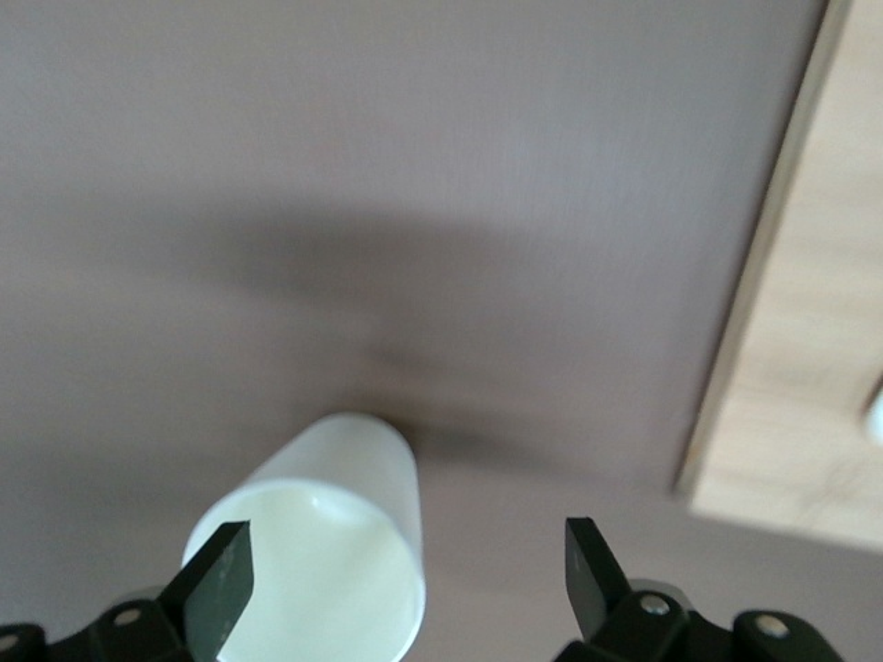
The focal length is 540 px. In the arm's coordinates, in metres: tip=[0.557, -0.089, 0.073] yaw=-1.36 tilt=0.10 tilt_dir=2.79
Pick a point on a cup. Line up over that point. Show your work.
Cup: at (320, 556)
Spot straight below the gripper: (409, 527)
Error right in the image ≈ -0.043 m
Error up in the image ≈ -0.042 m
Image right, in the arm's axes = (cos(yaw), sin(yaw)) = (cos(-1.36), sin(-1.36)) = (0.209, -0.978)
Image up, in the arm's axes = (-sin(yaw), cos(yaw)) = (0.978, 0.209)
Move = error right × image right + error up × image up = -0.043 × (0.209, -0.978) + (-0.042) × (0.978, 0.209) = (-0.050, 0.033) m
Target = tip + move = (0.557, -0.089) + (-0.050, 0.033) = (0.507, -0.056) m
Length of the move = √((-0.050)² + 0.033²) = 0.060 m
Lined up before moving (within 0.02 m)? 0.060 ≥ 0.02, so no
